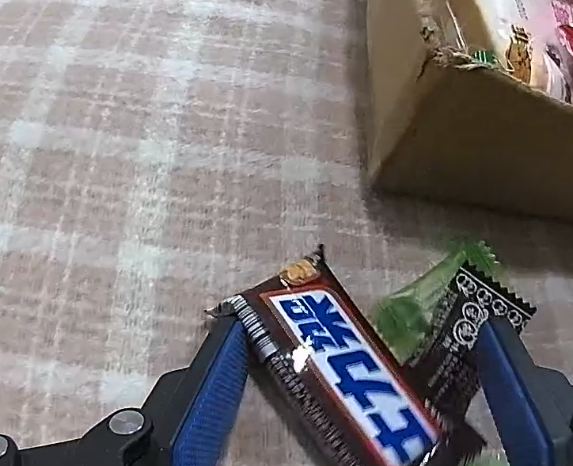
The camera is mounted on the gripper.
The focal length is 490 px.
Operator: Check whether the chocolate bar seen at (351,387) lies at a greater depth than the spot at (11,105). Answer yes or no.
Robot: No.
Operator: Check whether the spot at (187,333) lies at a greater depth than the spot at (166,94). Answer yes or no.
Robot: No.
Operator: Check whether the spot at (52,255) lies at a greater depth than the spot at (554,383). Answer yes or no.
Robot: Yes.
